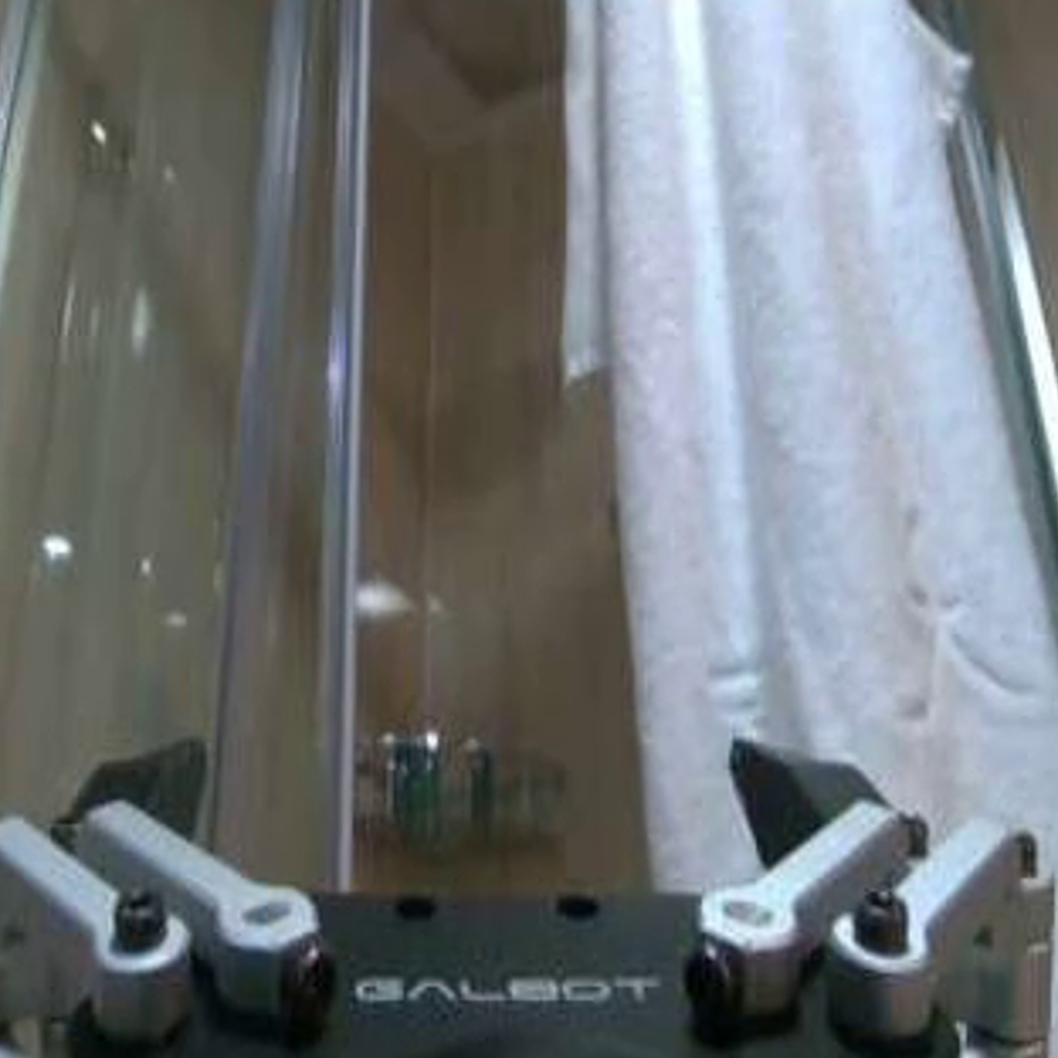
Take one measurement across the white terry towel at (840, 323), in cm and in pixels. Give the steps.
True size ~ 21.5 cm
Edges: (611, 371), (976, 296)
Size in pixels = sqrt((976 - 611)**2 + (371 - 296)**2) = 373 px
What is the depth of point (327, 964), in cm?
12.0
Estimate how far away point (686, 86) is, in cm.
72.5
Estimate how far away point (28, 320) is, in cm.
105.2
